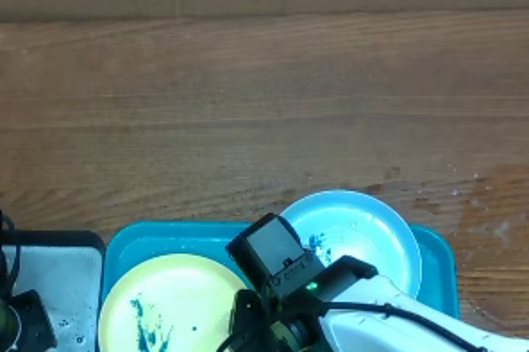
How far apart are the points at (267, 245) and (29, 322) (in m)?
0.26
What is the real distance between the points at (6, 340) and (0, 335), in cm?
1.4
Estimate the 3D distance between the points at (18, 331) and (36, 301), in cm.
4.4
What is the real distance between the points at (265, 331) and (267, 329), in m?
0.007
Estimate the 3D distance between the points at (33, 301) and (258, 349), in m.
0.23
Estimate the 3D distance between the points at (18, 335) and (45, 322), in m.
0.03
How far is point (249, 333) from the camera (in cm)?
82.7
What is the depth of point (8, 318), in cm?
75.8
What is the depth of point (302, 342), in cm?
66.5
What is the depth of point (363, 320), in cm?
60.2
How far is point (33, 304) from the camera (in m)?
0.82
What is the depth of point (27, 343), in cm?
80.5
